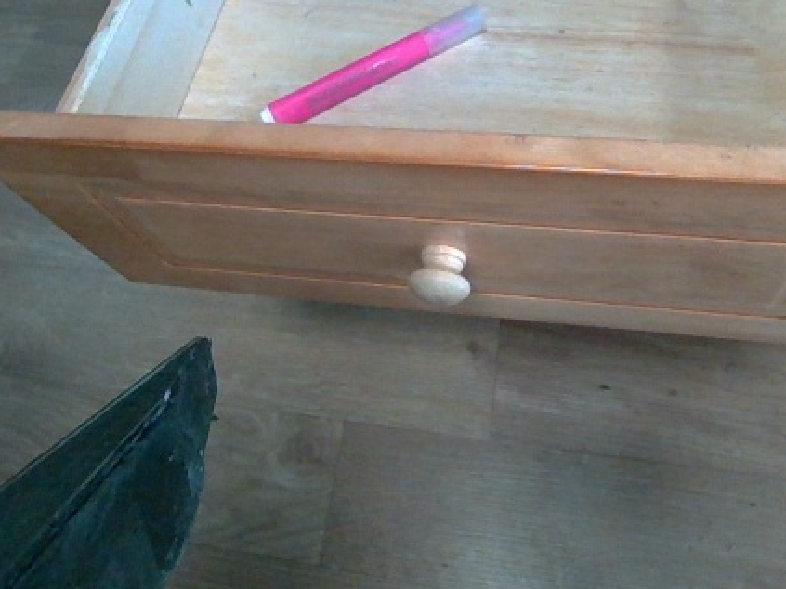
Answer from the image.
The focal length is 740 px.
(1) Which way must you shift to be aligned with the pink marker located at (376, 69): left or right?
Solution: left
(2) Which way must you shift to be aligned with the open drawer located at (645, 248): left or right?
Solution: right
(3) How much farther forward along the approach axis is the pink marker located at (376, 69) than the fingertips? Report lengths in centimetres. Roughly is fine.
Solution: about 29 cm
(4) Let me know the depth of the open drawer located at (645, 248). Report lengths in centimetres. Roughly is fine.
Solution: about 27 cm
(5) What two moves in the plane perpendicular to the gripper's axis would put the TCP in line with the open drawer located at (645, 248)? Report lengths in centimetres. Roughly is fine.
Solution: right by 7 cm, down by 8 cm
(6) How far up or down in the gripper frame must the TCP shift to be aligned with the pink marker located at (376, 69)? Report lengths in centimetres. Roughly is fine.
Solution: down by 7 cm
